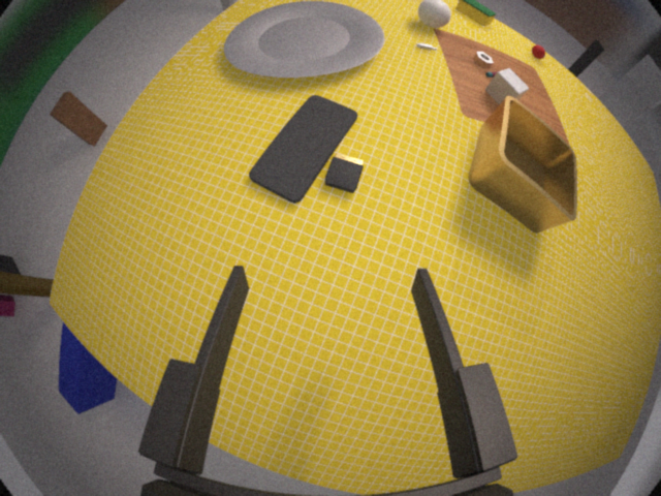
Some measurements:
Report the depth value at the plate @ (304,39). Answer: 30.8 centimetres
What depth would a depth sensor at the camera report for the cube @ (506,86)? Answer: 26.3 centimetres
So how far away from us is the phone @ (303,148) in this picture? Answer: 26.4 centimetres
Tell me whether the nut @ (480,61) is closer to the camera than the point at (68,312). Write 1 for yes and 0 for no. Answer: 0
